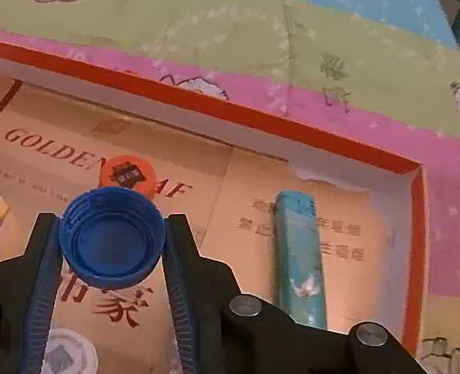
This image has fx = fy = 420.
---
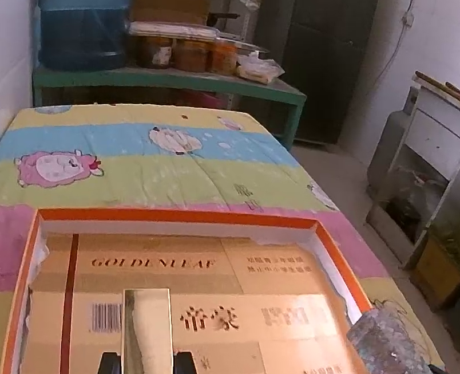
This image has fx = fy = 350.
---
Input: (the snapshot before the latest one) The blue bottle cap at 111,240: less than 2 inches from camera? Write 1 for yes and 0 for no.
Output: 0
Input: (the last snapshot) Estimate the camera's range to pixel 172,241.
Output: I'd say 13.5 inches.
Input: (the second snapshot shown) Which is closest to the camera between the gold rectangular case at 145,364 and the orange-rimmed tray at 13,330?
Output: The gold rectangular case, by the look of it.
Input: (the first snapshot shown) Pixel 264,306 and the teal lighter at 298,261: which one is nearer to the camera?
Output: Pixel 264,306 is nearer.
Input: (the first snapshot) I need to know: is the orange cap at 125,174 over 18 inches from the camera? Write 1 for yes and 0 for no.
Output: 0
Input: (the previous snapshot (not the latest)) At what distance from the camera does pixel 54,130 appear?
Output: The depth is 9.2 inches.
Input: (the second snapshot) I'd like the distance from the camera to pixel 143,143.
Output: I'd estimate 21.4 inches.
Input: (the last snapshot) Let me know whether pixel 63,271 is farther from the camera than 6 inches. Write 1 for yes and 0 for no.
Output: 1
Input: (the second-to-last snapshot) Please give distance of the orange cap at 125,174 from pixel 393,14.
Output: Just about 12.9 inches.
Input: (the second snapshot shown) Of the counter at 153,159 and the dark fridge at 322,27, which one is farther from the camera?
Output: Probably the dark fridge.
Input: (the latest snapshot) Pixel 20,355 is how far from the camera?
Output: 7.4 inches, roughly.
